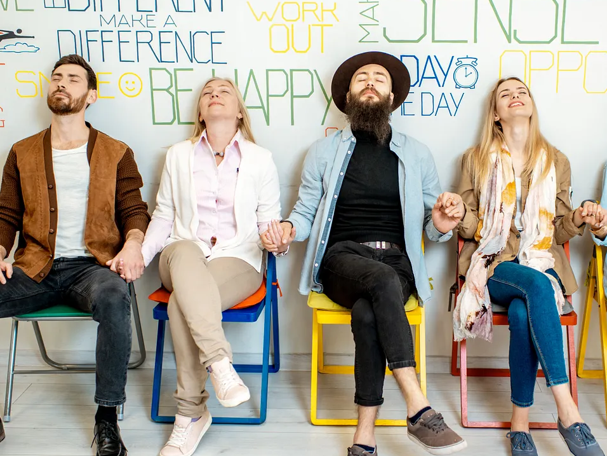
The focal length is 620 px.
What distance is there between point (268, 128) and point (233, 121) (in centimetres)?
20

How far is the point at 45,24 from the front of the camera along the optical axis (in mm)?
2965

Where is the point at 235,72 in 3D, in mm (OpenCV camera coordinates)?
(-316, -727, 2914)

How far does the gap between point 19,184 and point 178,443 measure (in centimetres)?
134

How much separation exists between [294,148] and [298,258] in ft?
1.77

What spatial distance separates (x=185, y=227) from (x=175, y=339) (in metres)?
0.58

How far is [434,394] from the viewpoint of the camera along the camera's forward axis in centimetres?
281

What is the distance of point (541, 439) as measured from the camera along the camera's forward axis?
7.87ft

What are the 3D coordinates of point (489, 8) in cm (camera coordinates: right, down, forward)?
(84, -99, 274)

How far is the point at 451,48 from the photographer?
2789 mm

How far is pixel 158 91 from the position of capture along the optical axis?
2970 mm

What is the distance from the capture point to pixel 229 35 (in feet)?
9.46

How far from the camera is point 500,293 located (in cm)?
243

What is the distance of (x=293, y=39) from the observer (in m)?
2.86

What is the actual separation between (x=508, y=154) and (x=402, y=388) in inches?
46.0

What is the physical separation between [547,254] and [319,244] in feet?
3.19

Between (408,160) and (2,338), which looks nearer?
(408,160)

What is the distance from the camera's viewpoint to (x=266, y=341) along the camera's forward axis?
103 inches

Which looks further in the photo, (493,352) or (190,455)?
(493,352)

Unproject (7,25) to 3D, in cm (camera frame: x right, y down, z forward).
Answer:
(-137, -94, 298)
